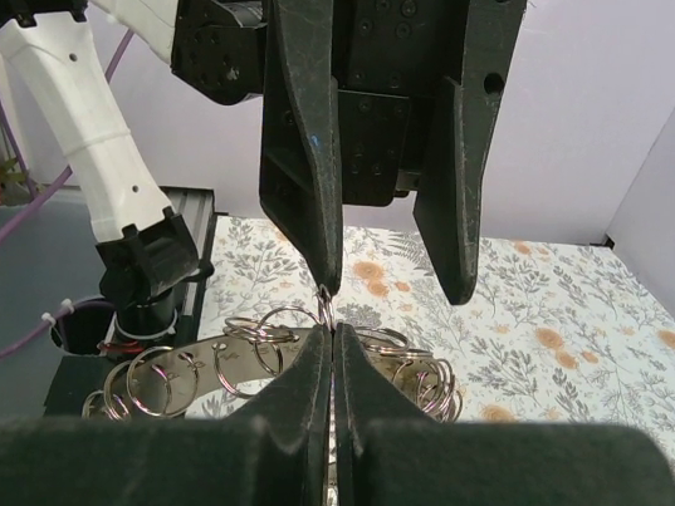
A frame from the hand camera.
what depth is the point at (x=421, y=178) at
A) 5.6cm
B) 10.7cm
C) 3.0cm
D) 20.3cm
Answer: D
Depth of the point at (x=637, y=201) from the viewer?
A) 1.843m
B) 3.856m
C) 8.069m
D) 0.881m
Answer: D
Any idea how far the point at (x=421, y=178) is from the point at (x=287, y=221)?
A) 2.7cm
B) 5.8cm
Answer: B
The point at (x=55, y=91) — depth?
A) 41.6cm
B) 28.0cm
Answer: A
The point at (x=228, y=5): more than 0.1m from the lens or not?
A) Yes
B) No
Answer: A
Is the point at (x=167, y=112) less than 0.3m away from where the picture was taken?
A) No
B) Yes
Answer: A
